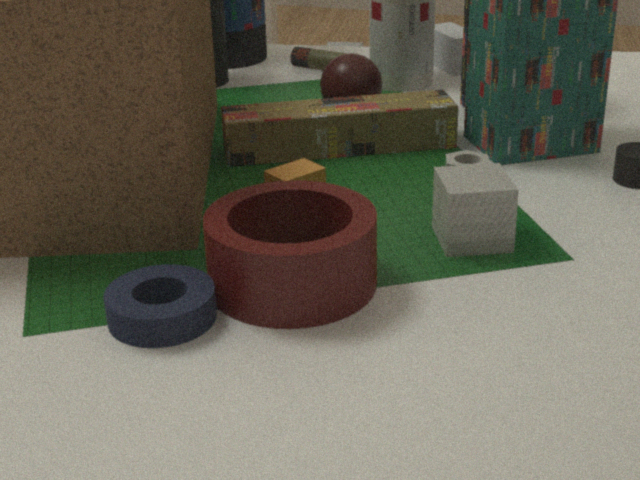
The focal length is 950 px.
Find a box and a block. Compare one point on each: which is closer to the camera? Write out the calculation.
Box: pixel (339, 127), depth ≈ 76.8 cm
Block: pixel (474, 209), depth ≈ 60.9 cm
Compare the depths: 60.9 < 76.8
Answer: block
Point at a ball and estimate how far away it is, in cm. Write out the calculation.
Pixel: (350, 77)
Opposite edges: (321, 77), (379, 72)
Span in pixels = √((379 - 321)² + (77 - 72)²) = 58 px
True span ≈ 5.1 cm
Distance from the camera = focal length · true span / span in pixels = 950 · 5.1 / 58 = 83.5 cm
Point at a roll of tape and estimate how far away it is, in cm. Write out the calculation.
Pixel: (294, 269)
Opposite edges: (206, 255), (376, 255)
Span in pixels = 376 - 206 = 170 px
True span ≈ 10.0 cm
Distance from the camera = focal length · true span / span in pixels = 950 · 10.0 / 170 = 55.9 cm
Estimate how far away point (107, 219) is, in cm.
62.7
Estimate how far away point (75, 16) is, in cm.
56.6
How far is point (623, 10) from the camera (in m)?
3.59
